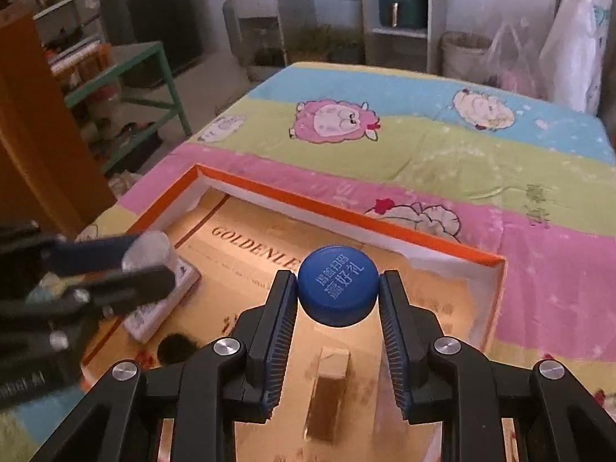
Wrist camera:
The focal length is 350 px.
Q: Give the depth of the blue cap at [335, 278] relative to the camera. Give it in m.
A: Somewhere near 0.116m.
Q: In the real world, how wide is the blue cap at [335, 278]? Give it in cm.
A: Around 2.8cm across.
